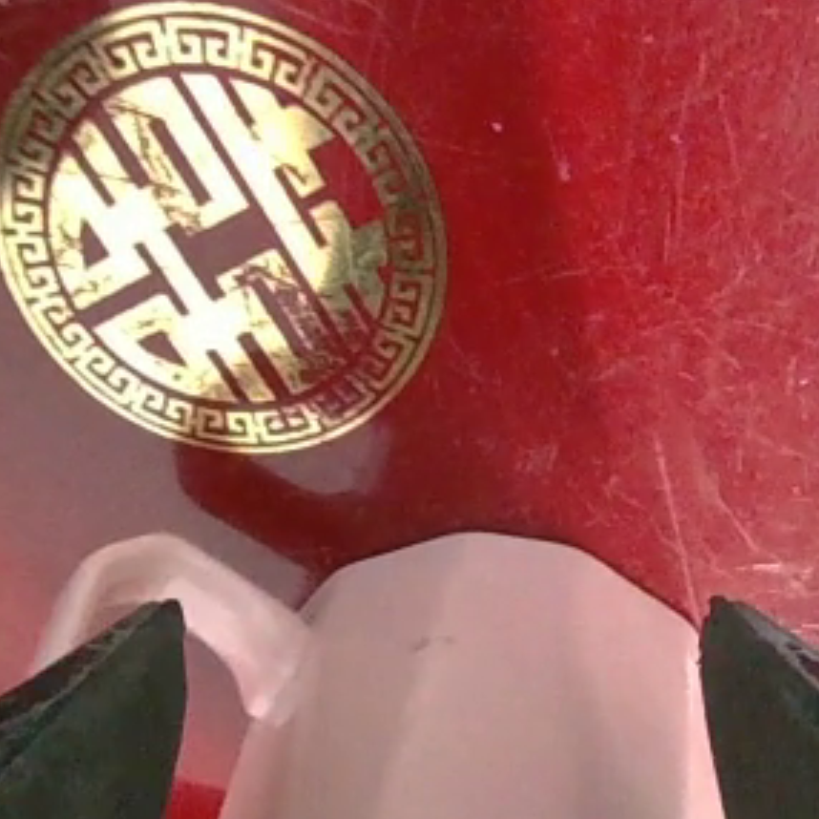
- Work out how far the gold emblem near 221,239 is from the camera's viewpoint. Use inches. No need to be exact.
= 7
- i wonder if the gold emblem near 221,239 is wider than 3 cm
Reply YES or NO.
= YES
